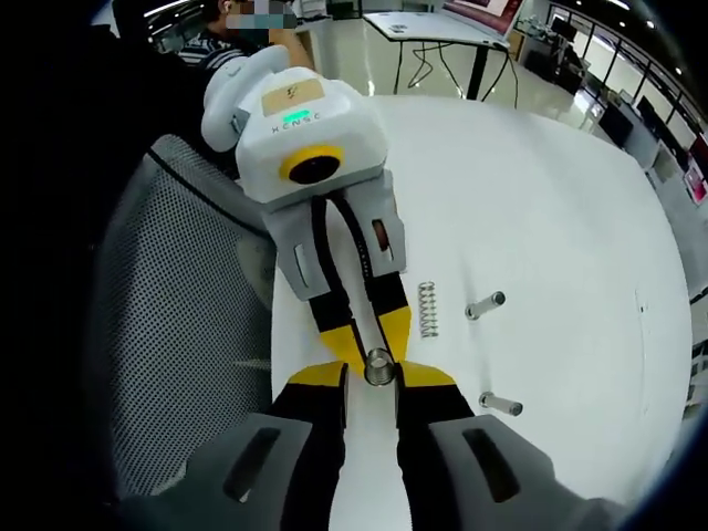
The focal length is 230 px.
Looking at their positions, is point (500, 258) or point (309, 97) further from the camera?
point (500, 258)

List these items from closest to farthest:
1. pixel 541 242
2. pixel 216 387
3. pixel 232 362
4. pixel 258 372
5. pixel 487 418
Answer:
pixel 487 418 < pixel 216 387 < pixel 232 362 < pixel 258 372 < pixel 541 242

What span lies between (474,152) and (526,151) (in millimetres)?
122

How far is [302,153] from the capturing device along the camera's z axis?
0.244ft

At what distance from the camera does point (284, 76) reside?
3.03 inches

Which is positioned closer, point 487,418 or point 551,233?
point 487,418

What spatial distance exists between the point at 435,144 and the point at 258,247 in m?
0.289

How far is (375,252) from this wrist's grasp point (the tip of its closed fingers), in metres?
0.070

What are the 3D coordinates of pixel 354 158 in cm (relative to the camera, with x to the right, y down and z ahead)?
(-0.3, -4.4, 9.1)

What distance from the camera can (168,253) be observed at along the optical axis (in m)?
0.142

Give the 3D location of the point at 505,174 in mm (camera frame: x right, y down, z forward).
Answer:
(213, -133, 285)

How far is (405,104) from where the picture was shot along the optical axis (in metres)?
0.368

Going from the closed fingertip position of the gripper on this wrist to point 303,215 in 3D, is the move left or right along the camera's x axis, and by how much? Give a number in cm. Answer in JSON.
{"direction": "left", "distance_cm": 3.8}

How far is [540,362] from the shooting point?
18.1 cm

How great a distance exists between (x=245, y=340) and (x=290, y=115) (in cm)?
21.4

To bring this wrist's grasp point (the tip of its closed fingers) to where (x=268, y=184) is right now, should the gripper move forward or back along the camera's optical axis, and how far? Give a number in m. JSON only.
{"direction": "back", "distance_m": 0.037}

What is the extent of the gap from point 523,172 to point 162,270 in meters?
0.466

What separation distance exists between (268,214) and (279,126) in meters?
0.070

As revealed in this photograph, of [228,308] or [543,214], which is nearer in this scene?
[228,308]

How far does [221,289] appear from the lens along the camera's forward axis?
0.193 metres

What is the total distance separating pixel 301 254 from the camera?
0.137 meters

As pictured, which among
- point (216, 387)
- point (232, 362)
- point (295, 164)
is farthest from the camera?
point (232, 362)

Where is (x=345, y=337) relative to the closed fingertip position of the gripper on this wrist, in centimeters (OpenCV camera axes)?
(-1.4, -1.5, 1.7)

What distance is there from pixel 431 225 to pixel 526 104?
82.38 inches

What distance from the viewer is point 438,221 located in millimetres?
257

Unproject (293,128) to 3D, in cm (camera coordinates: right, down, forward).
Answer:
(-2.3, -4.6, 6.8)

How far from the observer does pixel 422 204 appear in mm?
269
